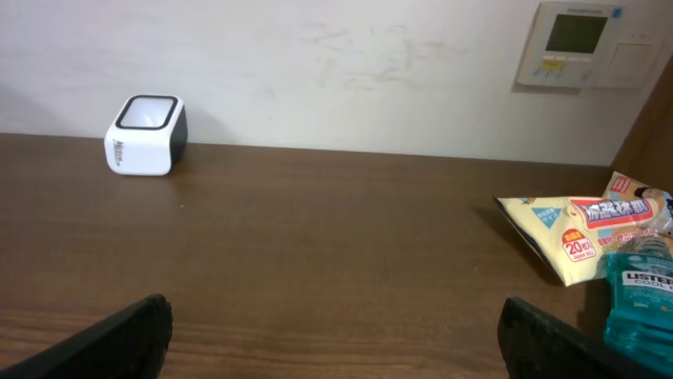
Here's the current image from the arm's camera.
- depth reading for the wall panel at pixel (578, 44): 55 cm
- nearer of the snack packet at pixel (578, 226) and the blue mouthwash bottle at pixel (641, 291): the blue mouthwash bottle
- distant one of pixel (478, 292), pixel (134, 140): pixel (134, 140)
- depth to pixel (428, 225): 44 cm
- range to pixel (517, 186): 55 cm
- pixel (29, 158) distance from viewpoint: 53 cm
